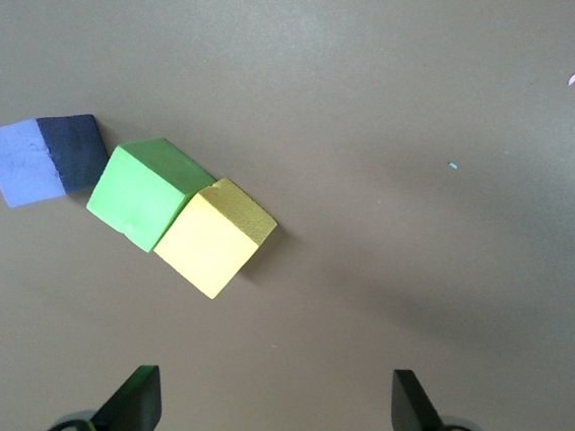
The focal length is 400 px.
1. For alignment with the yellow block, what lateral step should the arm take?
I'd say 5.0 cm left.
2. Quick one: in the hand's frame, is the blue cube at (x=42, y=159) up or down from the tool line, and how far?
Shift 11.1 cm up.
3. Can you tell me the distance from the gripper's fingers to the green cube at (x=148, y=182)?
Close to 18.6 cm.
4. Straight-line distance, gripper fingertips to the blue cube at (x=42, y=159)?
25.7 cm from the fingertips.
